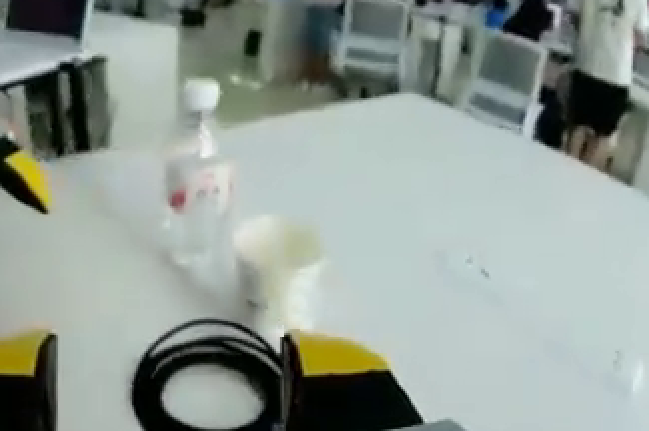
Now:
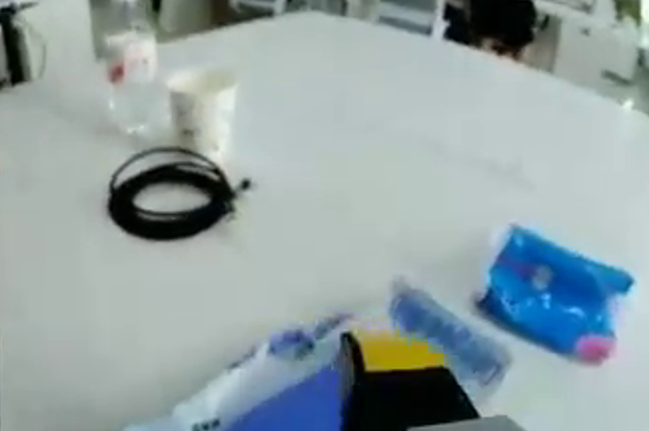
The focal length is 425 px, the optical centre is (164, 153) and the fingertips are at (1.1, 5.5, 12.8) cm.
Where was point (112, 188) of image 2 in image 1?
[145, 361]
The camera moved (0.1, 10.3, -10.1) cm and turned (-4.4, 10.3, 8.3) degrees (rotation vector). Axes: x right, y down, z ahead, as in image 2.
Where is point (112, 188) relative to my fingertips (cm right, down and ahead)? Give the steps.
Match in image 1: (145, 361)
Lens distortion: too large to triangulate
Depth by eye: about 37.9 cm
Right of the camera = (x - centre x) * depth / focal length = (112 - 164) * 37.9 / 425 = -4.6 cm
Down from the camera = (y - centre y) * depth / focal length = (188 - 153) * 37.9 / 425 = 3.1 cm
From the fingertips = (right, down, depth) - fingertips = (-4.6, 3.1, 37.9) - (1.1, 5.5, 12.8) = (-5.7, -2.4, 25.1) cm
If I closed now, would that point be between the fingertips? no
